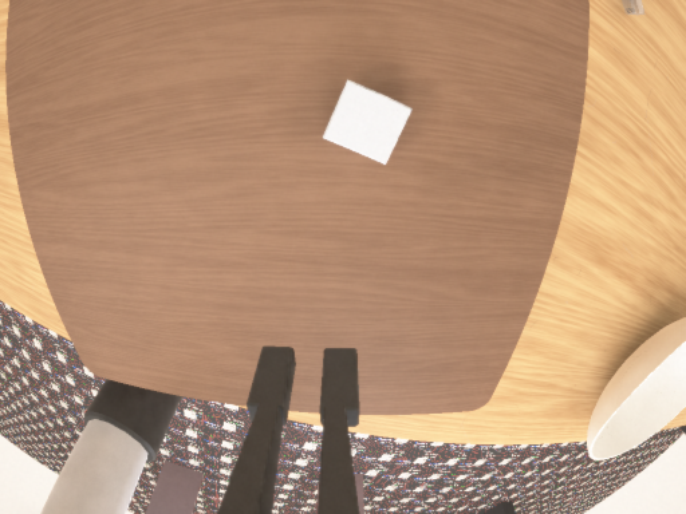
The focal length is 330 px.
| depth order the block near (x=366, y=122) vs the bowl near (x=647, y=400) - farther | bowl |
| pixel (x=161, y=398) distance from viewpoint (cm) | 29.0 |
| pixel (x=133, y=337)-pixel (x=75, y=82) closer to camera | pixel (x=75, y=82) |
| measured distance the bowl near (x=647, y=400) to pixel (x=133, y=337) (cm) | 51.1 |
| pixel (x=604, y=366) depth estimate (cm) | 21.4 |
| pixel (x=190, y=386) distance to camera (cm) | 22.0 |
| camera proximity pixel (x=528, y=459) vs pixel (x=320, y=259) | pixel (x=320, y=259) |
